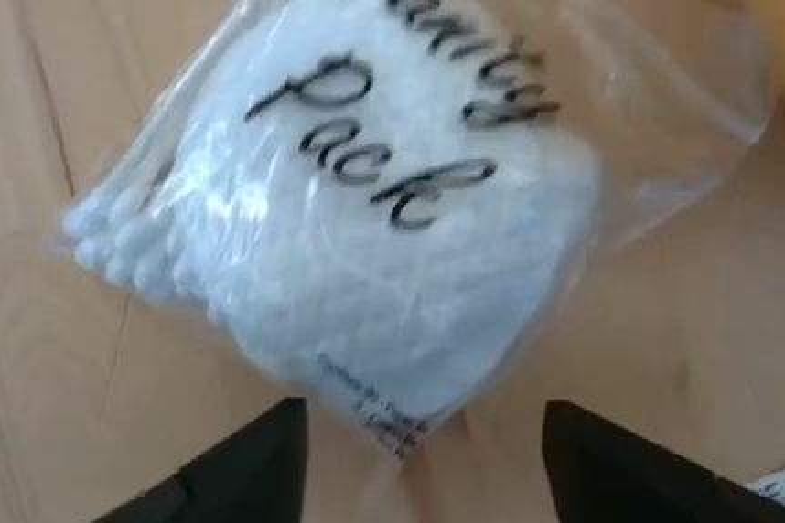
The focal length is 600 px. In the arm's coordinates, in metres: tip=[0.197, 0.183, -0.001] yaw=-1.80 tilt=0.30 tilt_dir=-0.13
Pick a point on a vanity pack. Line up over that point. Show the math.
Vanity pack: at (355, 238)
Where the gripper would land: (432, 428)
Error right in the image ~ -0.013 m
Error up in the image ~ 0.033 m
Image right, in the arm's axes = (cos(yaw), sin(yaw)) = (cos(-1.80), sin(-1.80)) = (-0.227, -0.974)
Image up, in the arm's axes = (-sin(yaw), cos(yaw)) = (0.974, -0.227)
Move = error right * image right + error up * image up = -0.013 * (-0.227, -0.974) + 0.033 * (0.974, -0.227) = (0.035, 0.005) m
Goal = tip + move = (0.197, 0.183) + (0.035, 0.005) = (0.232, 0.188) m
Distance to move = sqrt(0.035**2 + 0.005**2) = 0.035 m
Lined up to begin with (within 0.02 m)? 0.035 >= 0.02, so no
